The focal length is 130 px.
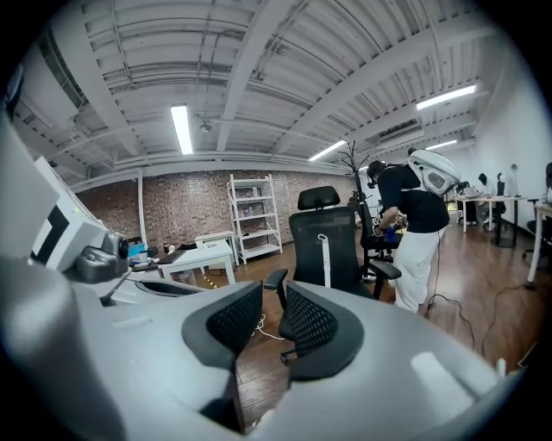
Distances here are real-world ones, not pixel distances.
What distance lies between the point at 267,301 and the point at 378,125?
441.5 centimetres

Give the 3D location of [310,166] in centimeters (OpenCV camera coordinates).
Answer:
(133.8, -184.4, 444.7)

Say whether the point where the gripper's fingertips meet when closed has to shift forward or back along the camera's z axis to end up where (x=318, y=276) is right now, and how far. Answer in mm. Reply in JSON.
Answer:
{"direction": "forward", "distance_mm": 740}

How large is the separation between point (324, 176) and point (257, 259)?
4074 millimetres

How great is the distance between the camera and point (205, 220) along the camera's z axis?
293.3 centimetres

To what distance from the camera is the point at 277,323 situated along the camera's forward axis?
3.329 ft

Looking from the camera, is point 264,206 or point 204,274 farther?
point 264,206

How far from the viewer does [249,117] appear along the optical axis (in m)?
2.215

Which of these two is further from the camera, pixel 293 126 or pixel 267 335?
pixel 293 126

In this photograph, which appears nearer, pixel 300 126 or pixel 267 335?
pixel 267 335

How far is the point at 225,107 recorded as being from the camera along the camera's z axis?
146.6 centimetres

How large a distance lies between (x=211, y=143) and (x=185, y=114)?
175.2cm

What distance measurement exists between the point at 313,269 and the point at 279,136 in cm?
329.3

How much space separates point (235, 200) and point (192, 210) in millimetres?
1160

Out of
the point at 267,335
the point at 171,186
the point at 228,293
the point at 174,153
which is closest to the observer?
the point at 228,293

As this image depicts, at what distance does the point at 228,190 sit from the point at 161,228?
1.837 meters

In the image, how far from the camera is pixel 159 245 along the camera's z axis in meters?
2.388

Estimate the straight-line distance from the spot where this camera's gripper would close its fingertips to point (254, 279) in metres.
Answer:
2.128

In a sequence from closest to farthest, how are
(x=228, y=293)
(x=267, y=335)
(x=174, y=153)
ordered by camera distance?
1. (x=228, y=293)
2. (x=267, y=335)
3. (x=174, y=153)

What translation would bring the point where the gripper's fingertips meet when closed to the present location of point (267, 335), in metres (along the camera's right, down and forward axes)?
(-0.045, 0.954, 0.775)

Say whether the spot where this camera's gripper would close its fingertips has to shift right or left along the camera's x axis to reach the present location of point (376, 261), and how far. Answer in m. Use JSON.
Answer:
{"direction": "right", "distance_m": 0.597}

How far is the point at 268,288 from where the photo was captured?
22.43 inches

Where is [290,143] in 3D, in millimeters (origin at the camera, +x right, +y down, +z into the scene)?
(401, -1833, 2952)

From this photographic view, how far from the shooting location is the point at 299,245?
96.7cm

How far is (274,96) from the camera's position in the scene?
1.772 meters

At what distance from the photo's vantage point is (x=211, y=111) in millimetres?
1777

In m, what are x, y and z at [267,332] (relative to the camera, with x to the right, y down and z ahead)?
(-0.054, 1.006, 0.910)
